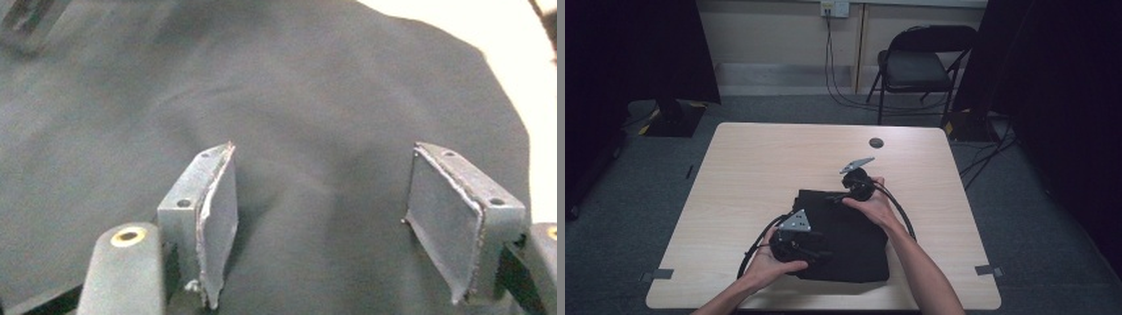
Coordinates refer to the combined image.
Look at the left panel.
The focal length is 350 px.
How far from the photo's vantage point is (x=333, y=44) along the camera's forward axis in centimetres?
21.3

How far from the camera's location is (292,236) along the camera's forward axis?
14.6cm

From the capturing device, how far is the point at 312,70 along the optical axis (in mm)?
201

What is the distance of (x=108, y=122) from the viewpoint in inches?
7.15

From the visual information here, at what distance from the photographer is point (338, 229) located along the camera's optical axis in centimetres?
15.2

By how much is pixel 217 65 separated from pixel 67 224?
0.354ft

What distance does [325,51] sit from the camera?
0.688 feet

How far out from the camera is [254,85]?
19.2cm

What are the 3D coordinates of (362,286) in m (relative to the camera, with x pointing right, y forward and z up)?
(0.032, 0.133, -0.049)

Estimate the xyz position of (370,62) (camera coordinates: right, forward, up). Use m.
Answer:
(0.055, 0.205, 0.056)

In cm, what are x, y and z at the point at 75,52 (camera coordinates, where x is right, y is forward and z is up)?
(-11.5, 20.2, 6.0)

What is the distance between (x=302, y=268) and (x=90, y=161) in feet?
0.368

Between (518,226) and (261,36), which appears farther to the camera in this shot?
(261,36)

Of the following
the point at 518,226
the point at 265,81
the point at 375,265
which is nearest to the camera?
the point at 518,226

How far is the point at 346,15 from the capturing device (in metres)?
0.227

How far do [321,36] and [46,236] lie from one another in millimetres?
176

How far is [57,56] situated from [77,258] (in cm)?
12.4

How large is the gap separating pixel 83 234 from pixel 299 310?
3.62 inches

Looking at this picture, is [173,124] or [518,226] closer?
[518,226]

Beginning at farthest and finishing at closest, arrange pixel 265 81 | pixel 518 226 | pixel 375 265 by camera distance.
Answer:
pixel 265 81 → pixel 375 265 → pixel 518 226

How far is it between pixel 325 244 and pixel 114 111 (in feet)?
0.417

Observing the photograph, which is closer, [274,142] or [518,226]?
[518,226]

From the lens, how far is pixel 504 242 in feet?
0.232
